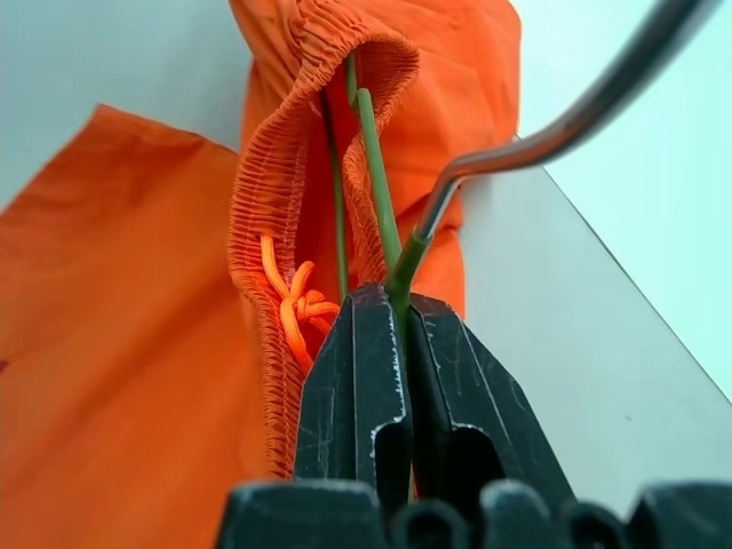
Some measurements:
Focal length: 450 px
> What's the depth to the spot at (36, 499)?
21.6 centimetres from the camera.
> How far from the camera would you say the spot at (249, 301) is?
Looks like 13.2 centimetres.
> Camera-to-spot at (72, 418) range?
About 22.9 centimetres from the camera.
